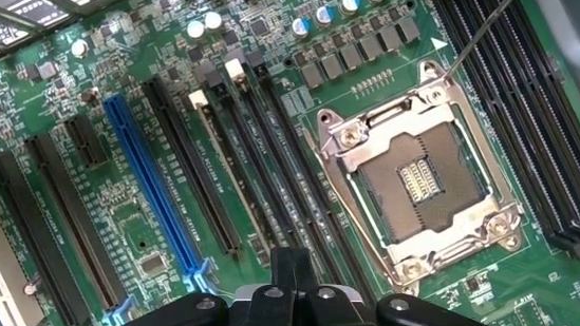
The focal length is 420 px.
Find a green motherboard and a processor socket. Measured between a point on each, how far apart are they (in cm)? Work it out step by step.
Green motherboard: at (527, 289), depth ≈ 20.3 cm
Processor socket: at (416, 178), depth ≈ 20.3 cm
Gap across the image ≈ 7.8 cm
Depth gap = 20.3 - 20.3 = 0.0 cm
Total distance = √(gap across the image² + depth gap²) = √(7.8² + 0.0²) = 7.8 cm
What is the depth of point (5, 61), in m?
0.203
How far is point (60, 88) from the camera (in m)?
0.203
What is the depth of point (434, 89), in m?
0.199
